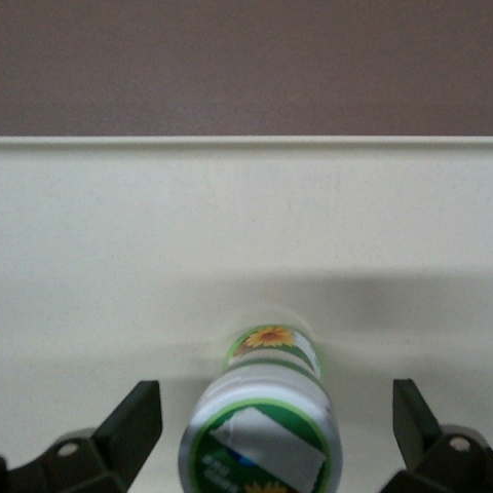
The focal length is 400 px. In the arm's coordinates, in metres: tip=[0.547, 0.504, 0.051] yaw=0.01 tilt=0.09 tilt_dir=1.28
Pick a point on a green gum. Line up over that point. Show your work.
Green gum: pixel (263, 421)
Spot straight below the gripper: (278, 383)
Gap right in the image ≈ -0.004 m
Gap up in the image ≈ -0.002 m
Image right, in the arm's axes = (cos(yaw), sin(yaw)) = (cos(0.01), sin(0.01)) = (1.000, 0.010)
Image up, in the arm's axes = (-sin(yaw), cos(yaw)) = (-0.010, 1.000)
Move = gap right × image right + gap up × image up = -0.004 × (1.000, 0.010) + (-0.002) × (-0.010, 1.000) = (-0.004, -0.002) m
Target = tip + move = (0.547, 0.504) + (-0.004, -0.002) = (0.543, 0.502) m
Distance to move = √((-0.004)² + (-0.002)²) = 0.004 m
Lined up before the move (within 0.02 m)? 0.004 < 0.02, so yes
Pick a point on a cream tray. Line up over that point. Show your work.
Cream tray: pixel (381, 236)
Spot straight below the gripper: (278, 383)
Gap right in the image ≈ 0.054 m
Gap up in the image ≈ 0.054 m
Image right, in the arm's axes = (cos(yaw), sin(yaw)) = (cos(0.01), sin(0.01)) = (1.000, 0.010)
Image up, in the arm's axes = (-sin(yaw), cos(yaw)) = (-0.010, 1.000)
Move = gap right × image right + gap up × image up = 0.054 × (1.000, 0.010) + 0.054 × (-0.010, 1.000) = (0.053, 0.055) m
Target = tip + move = (0.547, 0.504) + (0.053, 0.055) = (0.600, 0.559) m
Distance to move = √(0.053² + 0.055²) = 0.076 m
Lined up before the move (within 0.02 m)? 0.076 ≥ 0.02, so no
